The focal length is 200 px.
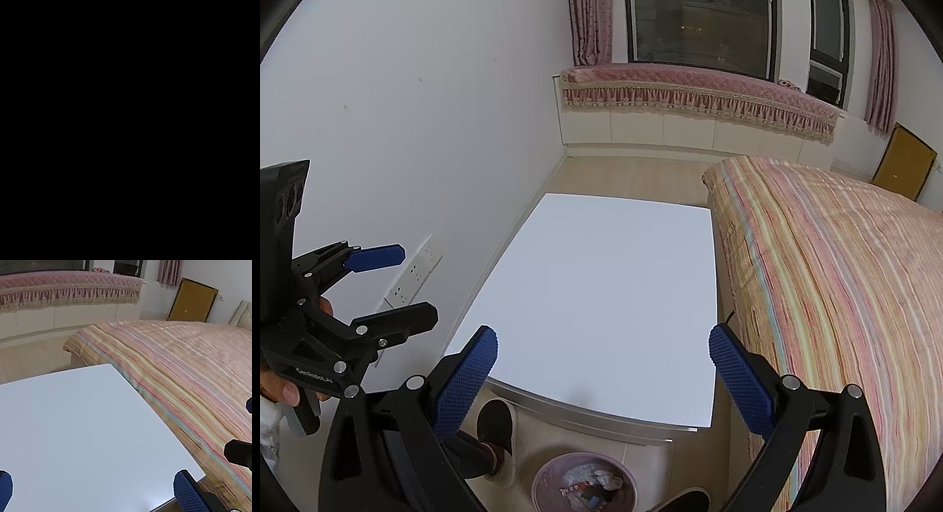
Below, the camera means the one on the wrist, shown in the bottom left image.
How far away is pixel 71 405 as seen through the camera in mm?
397

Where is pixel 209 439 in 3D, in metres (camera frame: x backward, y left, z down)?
(-0.548, -0.259, 0.151)

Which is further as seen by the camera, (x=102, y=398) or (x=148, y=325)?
(x=148, y=325)

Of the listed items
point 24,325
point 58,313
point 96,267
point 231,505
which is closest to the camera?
point 231,505

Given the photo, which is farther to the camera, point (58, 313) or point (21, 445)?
point (58, 313)

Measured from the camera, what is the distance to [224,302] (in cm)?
229.6

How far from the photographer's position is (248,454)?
0.114 metres

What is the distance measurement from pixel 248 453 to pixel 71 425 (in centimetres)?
31.0

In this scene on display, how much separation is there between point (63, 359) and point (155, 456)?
1.290m

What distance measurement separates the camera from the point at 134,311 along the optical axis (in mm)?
2116

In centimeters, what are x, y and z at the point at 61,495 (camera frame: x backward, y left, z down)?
(-24.1, 9.1, 15.9)

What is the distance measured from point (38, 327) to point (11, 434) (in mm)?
1508

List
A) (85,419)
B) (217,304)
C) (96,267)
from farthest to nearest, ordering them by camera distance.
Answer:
1. (217,304)
2. (96,267)
3. (85,419)

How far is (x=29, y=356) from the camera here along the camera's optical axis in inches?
56.20

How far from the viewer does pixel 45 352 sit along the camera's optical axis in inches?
59.84

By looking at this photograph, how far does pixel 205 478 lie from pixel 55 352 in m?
1.440

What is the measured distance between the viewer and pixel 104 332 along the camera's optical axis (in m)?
1.001

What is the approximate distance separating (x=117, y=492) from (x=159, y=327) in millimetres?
1104

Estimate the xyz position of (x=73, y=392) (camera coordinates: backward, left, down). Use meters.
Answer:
(-0.433, 0.118, 0.013)

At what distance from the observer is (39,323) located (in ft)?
5.049

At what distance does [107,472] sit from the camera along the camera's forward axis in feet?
0.959

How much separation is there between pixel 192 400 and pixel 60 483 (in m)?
0.528

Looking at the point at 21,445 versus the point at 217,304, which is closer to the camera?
the point at 21,445
